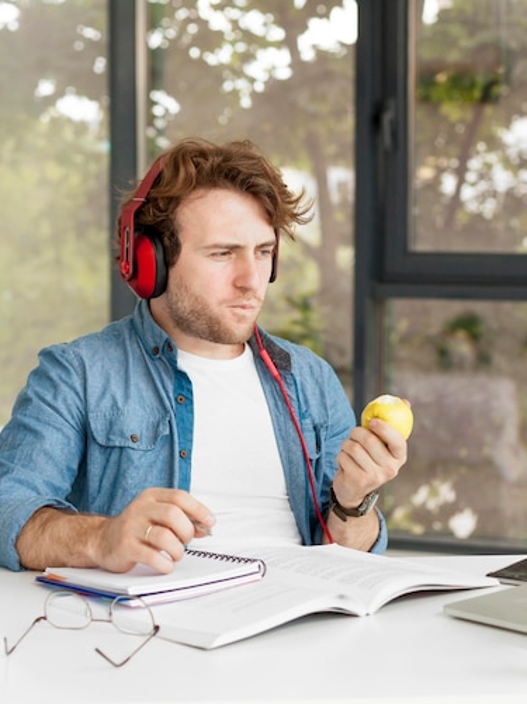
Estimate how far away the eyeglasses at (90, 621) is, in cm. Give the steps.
Edges: (3, 637), (139, 652)
True size: about 15.2 cm
Size in pixels = sqrt((139 - 3)^2 + (652 - 637)^2) = 137 px
Focal length: about 1240 px
Depth = focal length * true size / size in pixels = 1240 * 15.2 / 137 = 137.6 cm
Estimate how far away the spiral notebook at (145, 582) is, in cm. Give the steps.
Edges: (50, 587), (259, 559)
True size: about 24.7 cm
Size in pixels = sqrt((259 - 50)^2 + (587 - 559)^2) = 211 px
Depth = focal length * true size / size in pixels = 1240 * 24.7 / 211 = 145.2 cm
